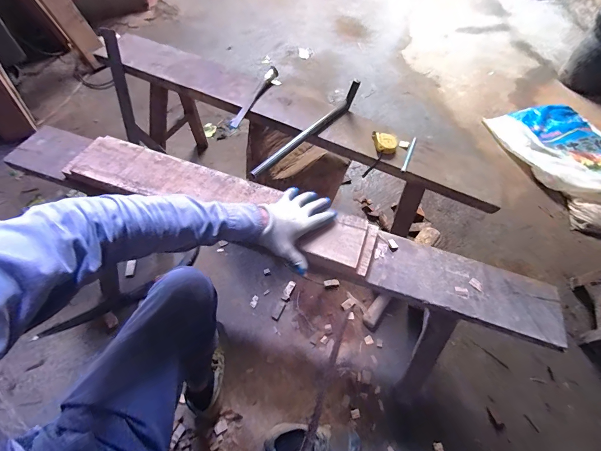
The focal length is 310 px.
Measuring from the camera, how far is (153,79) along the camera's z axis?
888mm

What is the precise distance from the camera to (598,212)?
1.266m

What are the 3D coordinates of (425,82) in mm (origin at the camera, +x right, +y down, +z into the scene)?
(753, -861, 1848)

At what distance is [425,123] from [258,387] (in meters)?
1.475

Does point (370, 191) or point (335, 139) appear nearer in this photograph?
point (335, 139)

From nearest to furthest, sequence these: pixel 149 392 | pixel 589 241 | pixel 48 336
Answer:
pixel 149 392 → pixel 48 336 → pixel 589 241

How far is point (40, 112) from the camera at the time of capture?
4.539 ft

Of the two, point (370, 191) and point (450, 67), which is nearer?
point (370, 191)

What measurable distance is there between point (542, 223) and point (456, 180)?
85.3 cm

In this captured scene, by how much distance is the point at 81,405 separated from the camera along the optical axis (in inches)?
18.43

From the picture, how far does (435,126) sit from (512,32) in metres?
1.230

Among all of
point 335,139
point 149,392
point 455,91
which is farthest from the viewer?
point 455,91

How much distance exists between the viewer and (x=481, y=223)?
1.317 metres

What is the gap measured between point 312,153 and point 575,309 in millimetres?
1082

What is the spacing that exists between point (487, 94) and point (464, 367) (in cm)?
152.1

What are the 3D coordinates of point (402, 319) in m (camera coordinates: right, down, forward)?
(0.350, 0.323, 1.052)

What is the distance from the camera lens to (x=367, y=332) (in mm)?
1018

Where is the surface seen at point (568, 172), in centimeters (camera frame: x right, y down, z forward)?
(119.4, -23.4, 136.9)

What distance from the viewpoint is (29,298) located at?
0.281 metres

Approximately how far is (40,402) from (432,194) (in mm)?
1557

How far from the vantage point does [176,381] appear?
518 mm

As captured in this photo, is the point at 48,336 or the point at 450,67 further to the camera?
the point at 450,67

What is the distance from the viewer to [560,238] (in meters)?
1.289
